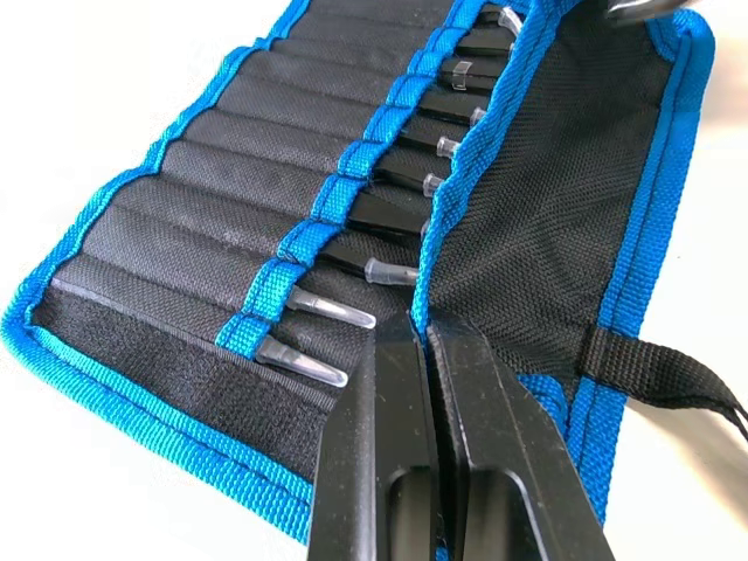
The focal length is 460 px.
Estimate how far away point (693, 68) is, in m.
0.14
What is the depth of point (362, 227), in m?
0.13
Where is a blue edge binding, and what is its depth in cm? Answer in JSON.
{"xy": [224, 462], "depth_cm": 9.8}
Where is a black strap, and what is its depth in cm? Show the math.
Pixel: (660, 376)
Opposite edges: (661, 407), (680, 353)
Span in pixels = sqrt((680 - 661)**2 + (407 - 353)**2) = 57 px
Real span ~ 1.3 cm
Depth = focal length * real span / span in pixels = 460 * 1.3 / 57 = 10.5 cm
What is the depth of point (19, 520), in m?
0.10
